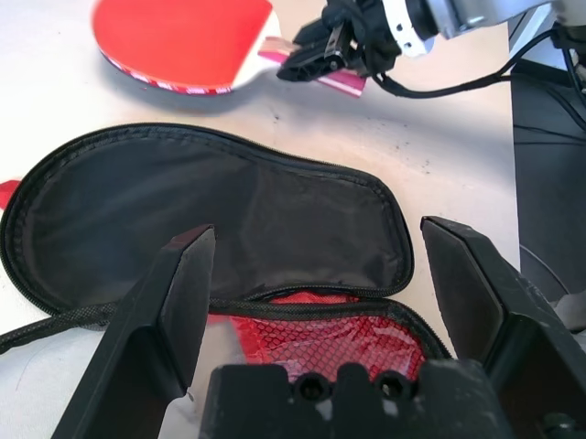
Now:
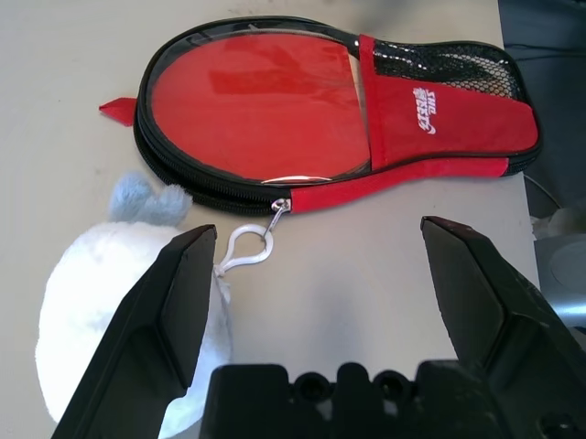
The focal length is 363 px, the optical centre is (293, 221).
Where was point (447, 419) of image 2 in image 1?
on the gripper
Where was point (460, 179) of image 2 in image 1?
hidden
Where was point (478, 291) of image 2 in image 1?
on the gripper
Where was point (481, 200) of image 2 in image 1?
hidden
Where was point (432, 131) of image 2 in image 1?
hidden
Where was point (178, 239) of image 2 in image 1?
on the gripper
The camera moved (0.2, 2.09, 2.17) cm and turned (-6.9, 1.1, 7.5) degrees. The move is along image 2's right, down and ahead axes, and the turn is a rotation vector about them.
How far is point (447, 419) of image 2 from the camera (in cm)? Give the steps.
Same point in image 1: it moves with the camera, so can't triangulate
Estimated depth ≈ 5.6 cm
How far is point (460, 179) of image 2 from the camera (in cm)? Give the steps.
Same point in image 1: hidden, so can't triangulate
Estimated depth ≈ 24.5 cm
